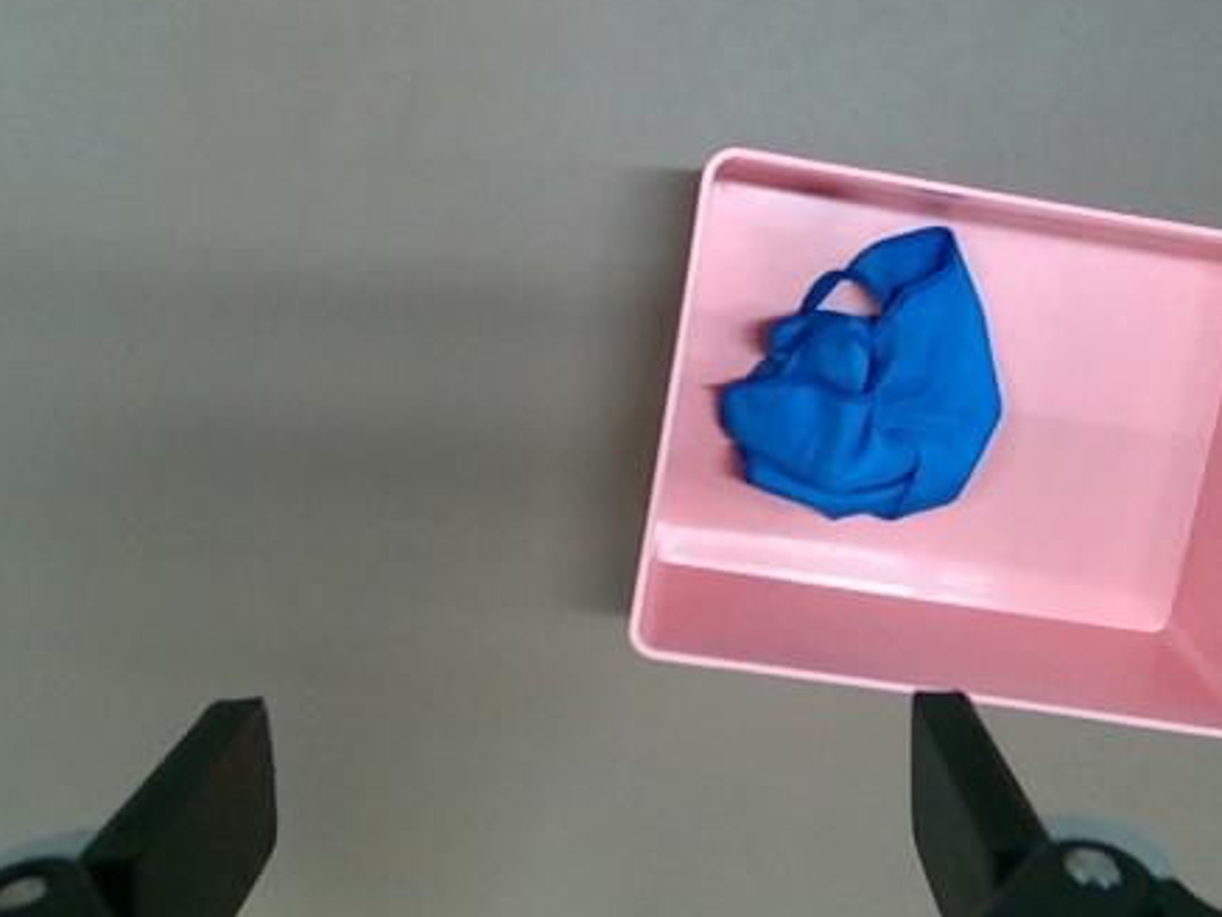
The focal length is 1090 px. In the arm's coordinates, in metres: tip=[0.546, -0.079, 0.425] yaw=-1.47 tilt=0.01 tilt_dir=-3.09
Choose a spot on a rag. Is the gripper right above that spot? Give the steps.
Rag: pixel (868, 387)
Going straight down, the gripper lands at: (636, 332)
Gap right in the image ~ 0.120 m
Gap up in the image ~ -0.025 m
Image right, in the arm's axes = (cos(yaw), sin(yaw)) = (cos(-1.47), sin(-1.47)) = (0.101, -0.995)
Image up, in the arm's axes = (-sin(yaw), cos(yaw)) = (0.995, 0.101)
Move = gap right * image right + gap up * image up = 0.120 * (0.101, -0.995) + (-0.025) * (0.995, 0.101) = (-0.013, -0.122) m
Goal = tip + move = (0.546, -0.079) + (-0.013, -0.122) = (0.533, -0.201) m
Length of the move = sqrt((-0.013)**2 + (-0.122)**2) = 0.123 m
Lined up (within 0.02 m)? 0.123 >= 0.02, so no
